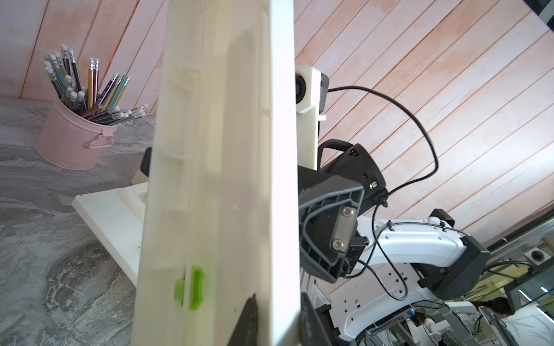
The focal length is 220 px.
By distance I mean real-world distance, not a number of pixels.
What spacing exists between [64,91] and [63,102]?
22 mm

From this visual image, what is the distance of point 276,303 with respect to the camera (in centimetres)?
7.0

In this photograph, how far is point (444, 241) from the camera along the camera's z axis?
326 millimetres

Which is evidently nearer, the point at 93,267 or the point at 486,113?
the point at 93,267

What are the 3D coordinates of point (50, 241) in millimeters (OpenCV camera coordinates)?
(-332, 95, 312)

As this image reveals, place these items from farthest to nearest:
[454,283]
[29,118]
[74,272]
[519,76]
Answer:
[519,76] > [29,118] > [454,283] > [74,272]

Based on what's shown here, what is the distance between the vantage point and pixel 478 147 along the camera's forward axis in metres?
0.619

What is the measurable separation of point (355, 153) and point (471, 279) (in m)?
0.302

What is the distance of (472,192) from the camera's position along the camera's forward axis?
643 millimetres

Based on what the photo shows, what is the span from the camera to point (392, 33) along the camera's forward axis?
2.015ft

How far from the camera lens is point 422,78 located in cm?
62.0

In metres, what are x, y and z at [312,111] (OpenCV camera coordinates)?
(0.026, -0.042, 0.161)

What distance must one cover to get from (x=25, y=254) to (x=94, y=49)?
394 millimetres

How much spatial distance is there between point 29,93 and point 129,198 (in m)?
0.329

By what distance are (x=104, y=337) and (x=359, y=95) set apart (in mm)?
748

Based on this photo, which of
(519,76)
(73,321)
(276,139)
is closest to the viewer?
(276,139)

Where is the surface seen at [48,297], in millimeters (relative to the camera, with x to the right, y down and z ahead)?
(-296, 151, 272)

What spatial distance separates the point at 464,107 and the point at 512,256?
422mm

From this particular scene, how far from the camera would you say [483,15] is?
563 millimetres

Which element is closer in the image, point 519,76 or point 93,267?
point 93,267

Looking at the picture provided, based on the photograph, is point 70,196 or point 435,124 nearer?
point 70,196

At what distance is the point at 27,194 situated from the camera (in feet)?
1.079

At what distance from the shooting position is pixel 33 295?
26.5cm
